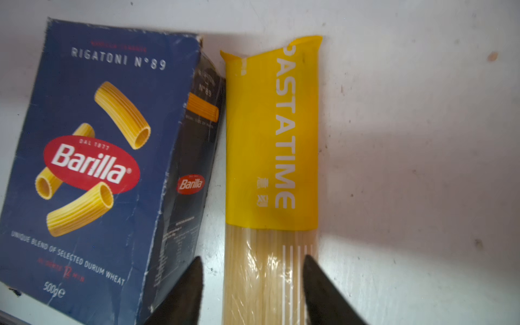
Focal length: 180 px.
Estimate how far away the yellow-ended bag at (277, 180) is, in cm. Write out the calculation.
Real size: about 7.5 cm
Endpoints: (226, 180), (317, 180)
Size in the image = 317 - 226 = 91 px
Depth = focal length * real size / size in the image = 180 * 7.5 / 91 = 14.8 cm
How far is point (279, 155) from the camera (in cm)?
14.7
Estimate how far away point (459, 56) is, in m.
0.147
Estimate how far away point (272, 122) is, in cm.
15.1
